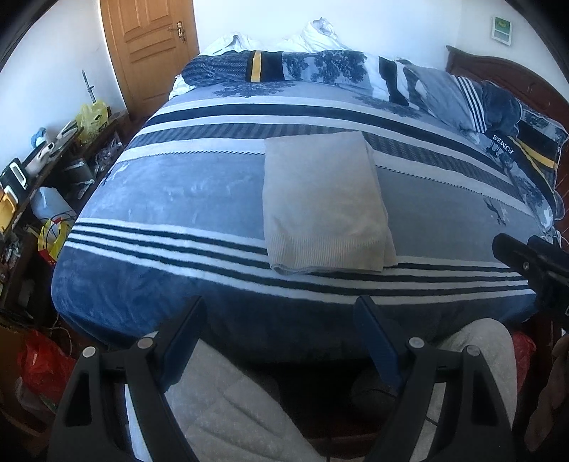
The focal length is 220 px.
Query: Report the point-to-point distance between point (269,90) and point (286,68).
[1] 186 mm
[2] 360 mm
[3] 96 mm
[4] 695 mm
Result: 1
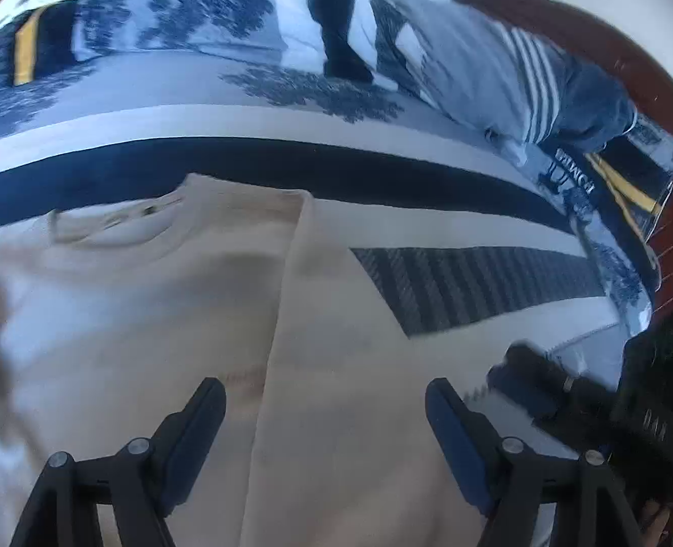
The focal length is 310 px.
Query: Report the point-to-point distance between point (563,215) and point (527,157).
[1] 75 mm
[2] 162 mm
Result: 2
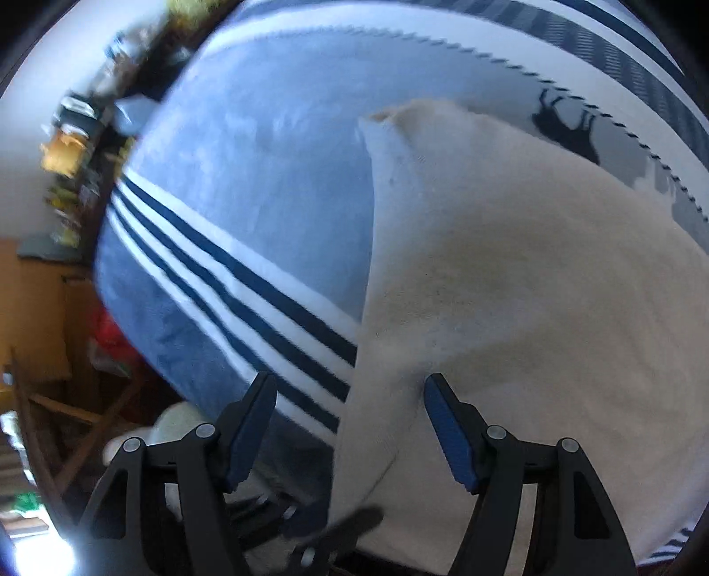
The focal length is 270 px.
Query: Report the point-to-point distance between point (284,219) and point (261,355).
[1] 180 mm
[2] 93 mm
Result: 2
